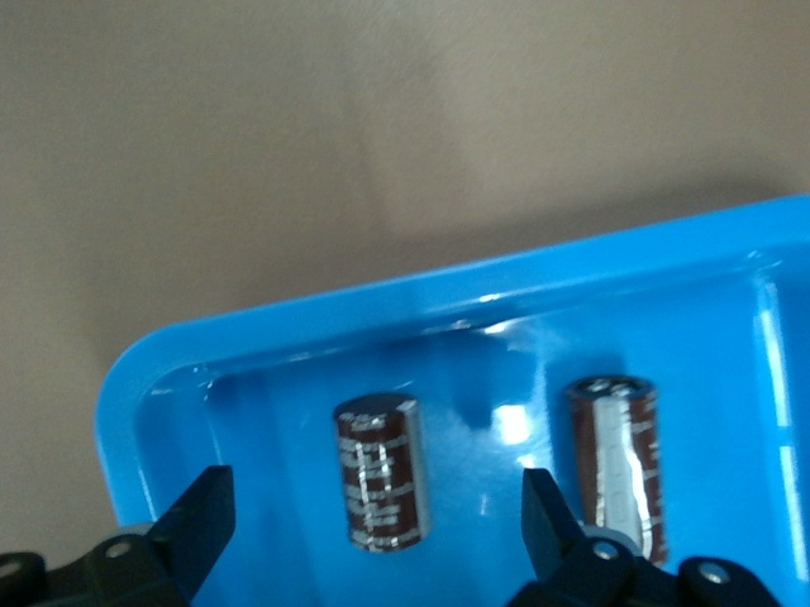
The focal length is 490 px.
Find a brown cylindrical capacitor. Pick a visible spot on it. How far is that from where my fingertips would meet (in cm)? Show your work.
Where the fingertips would meet: at (378, 494), depth: about 16.4 cm
Brown cylindrical capacitor: at (377, 424), depth: about 15.5 cm
Ahead = object depth - fingertip depth = 15.5 - 16.4 = -0.9 cm
Right of the fingertips: about 0.0 cm
Down from the fingertips: about -2.6 cm
Straight-line distance = sqrt(ahead^2 + right^2 + down^2) = sqrt((-0.9)^2 + 0.0^2 + (-2.6)^2) = 2.8 cm
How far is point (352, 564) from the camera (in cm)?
19.2
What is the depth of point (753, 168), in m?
0.18
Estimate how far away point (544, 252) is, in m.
0.15
